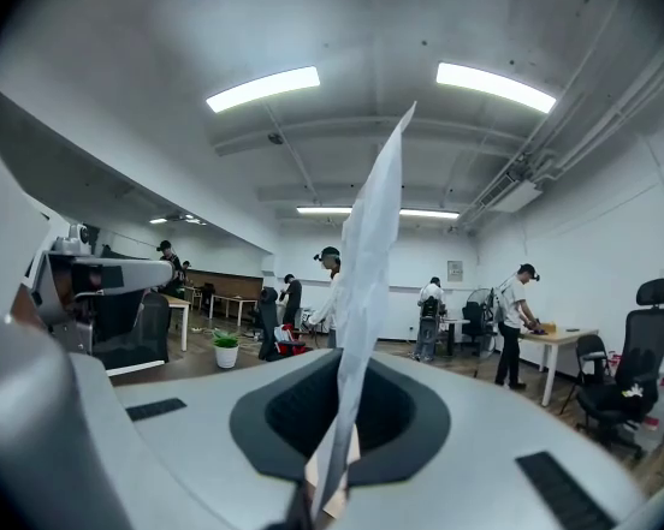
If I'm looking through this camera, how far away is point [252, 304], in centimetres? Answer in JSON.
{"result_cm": 515.8}
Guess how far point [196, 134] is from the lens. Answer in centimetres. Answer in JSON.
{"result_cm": 224.0}
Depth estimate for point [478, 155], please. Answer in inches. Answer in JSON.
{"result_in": 84.6}
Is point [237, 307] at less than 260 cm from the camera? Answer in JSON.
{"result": false}
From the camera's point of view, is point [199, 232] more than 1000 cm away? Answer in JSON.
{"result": false}
